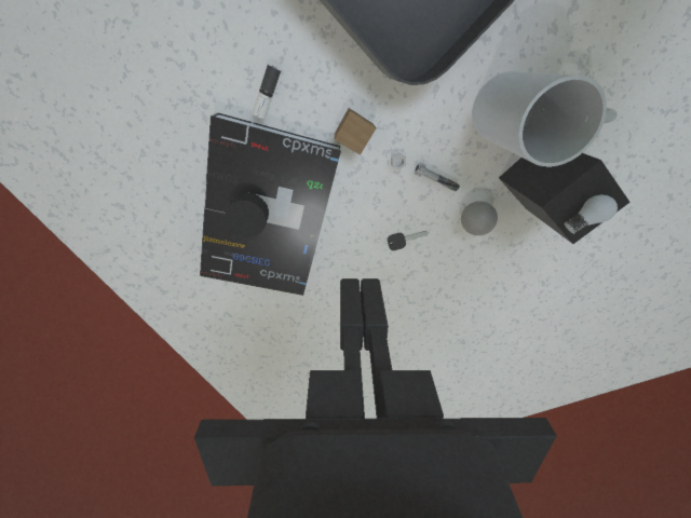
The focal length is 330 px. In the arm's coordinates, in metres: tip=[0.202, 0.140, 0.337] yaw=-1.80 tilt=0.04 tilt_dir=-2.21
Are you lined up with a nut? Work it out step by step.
Nut: pixel (403, 162)
Spot straight below the gripper: (340, 155)
Gap right in the image ~ 0.072 m
Gap up in the image ~ -0.007 m
Image right, in the arm's axes = (cos(yaw), sin(yaw)) = (cos(-1.80), sin(-1.80)) = (-0.227, -0.974)
Image up, in the arm's axes = (-sin(yaw), cos(yaw)) = (0.974, -0.227)
Move = gap right * image right + gap up * image up = 0.072 * (-0.227, -0.974) + (-0.007) * (0.974, -0.227) = (-0.023, -0.069) m
Goal = tip + move = (0.202, 0.140) + (-0.023, -0.069) = (0.179, 0.071) m
Distance to move = sqrt((-0.023)**2 + (-0.069)**2) = 0.073 m
Lined up (within 0.02 m)? 0.073 >= 0.02, so no
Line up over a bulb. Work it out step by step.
Bulb: pixel (593, 213)
Spot straight below the gripper: (340, 155)
Gap right in the image ~ 0.231 m
Gap up in the image ~ -0.024 m
Image right, in the arm's axes = (cos(yaw), sin(yaw)) = (cos(-1.80), sin(-1.80)) = (-0.227, -0.974)
Image up, in the arm's axes = (-sin(yaw), cos(yaw)) = (0.974, -0.227)
Move = gap right * image right + gap up * image up = 0.231 * (-0.227, -0.974) + (-0.024) * (0.974, -0.227) = (-0.076, -0.220) m
Goal = tip + move = (0.202, 0.140) + (-0.076, -0.220) = (0.126, -0.080) m
Distance to move = sqrt((-0.076)**2 + (-0.220)**2) = 0.233 m
Lined up before moving (within 0.02 m)? 0.233 >= 0.02, so no
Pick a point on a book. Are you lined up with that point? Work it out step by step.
Book: pixel (286, 195)
Spot straight below the gripper: (340, 155)
Gap right in the image ~ -0.063 m
Gap up in the image ~ -0.040 m
Image right, in the arm's axes = (cos(yaw), sin(yaw)) = (cos(-1.80), sin(-1.80)) = (-0.227, -0.974)
Image up, in the arm's axes = (-sin(yaw), cos(yaw)) = (0.974, -0.227)
Move = gap right * image right + gap up * image up = -0.063 * (-0.227, -0.974) + (-0.040) * (0.974, -0.227) = (-0.025, 0.070) m
Goal = tip + move = (0.202, 0.140) + (-0.025, 0.070) = (0.177, 0.210) m
Distance to move = sqrt((-0.025)**2 + 0.070**2) = 0.074 m
Lined up (within 0.02 m)? 0.074 >= 0.02, so no
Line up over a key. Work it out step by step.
Key: pixel (402, 240)
Spot straight below the gripper: (340, 155)
Gap right in the image ~ 0.082 m
Gap up in the image ~ -0.110 m
Image right, in the arm's axes = (cos(yaw), sin(yaw)) = (cos(-1.80), sin(-1.80)) = (-0.227, -0.974)
Image up, in the arm's axes = (-sin(yaw), cos(yaw)) = (0.974, -0.227)
Move = gap right * image right + gap up * image up = 0.082 * (-0.227, -0.974) + (-0.110) * (0.974, -0.227) = (-0.126, -0.055) m
Goal = tip + move = (0.202, 0.140) + (-0.126, -0.055) = (0.076, 0.085) m
Distance to move = sqrt((-0.126)**2 + (-0.055)**2) = 0.137 m
Lined up before moving (within 0.02 m)? 0.137 >= 0.02, so no
